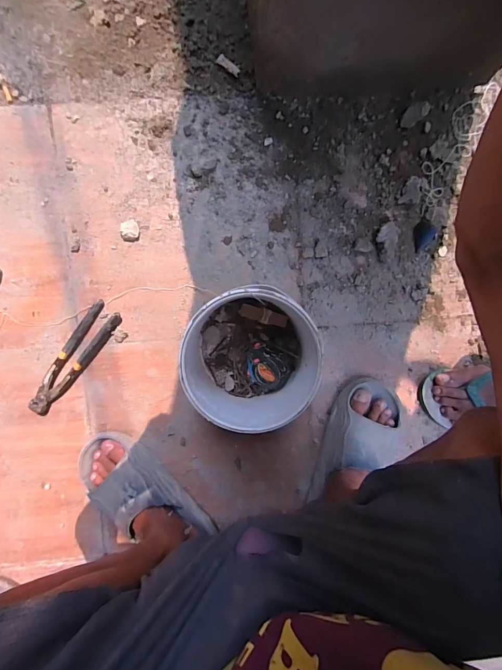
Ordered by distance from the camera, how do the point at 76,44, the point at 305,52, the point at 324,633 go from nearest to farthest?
the point at 324,633 → the point at 305,52 → the point at 76,44

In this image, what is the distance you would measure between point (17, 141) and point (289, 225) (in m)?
0.467

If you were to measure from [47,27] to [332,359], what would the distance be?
694mm

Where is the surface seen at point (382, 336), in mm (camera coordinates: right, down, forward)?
(240, 5, 659)

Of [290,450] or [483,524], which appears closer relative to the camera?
[483,524]

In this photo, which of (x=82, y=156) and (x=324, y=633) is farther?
(x=82, y=156)

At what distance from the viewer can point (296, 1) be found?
43.8 cm

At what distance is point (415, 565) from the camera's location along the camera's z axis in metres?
0.237

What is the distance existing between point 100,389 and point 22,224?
1.005 feet

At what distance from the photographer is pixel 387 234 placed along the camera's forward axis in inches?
24.67

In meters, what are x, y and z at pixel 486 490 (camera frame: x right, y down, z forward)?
(0.132, 0.087, 0.195)

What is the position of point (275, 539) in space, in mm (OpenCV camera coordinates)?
(28, 237, 399)

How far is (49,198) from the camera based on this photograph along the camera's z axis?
2.048 feet

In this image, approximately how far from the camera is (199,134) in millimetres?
626

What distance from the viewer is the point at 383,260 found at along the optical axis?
644 mm

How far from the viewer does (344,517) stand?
0.335 m

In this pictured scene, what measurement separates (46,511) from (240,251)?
587 mm

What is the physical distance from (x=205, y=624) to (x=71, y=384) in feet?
1.530

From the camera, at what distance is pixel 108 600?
0.286 metres

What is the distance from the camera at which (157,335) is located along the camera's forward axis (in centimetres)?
63.8

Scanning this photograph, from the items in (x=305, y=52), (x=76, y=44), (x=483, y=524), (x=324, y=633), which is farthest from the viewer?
(x=76, y=44)

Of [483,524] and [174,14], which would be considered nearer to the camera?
[483,524]

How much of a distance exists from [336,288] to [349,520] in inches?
16.43
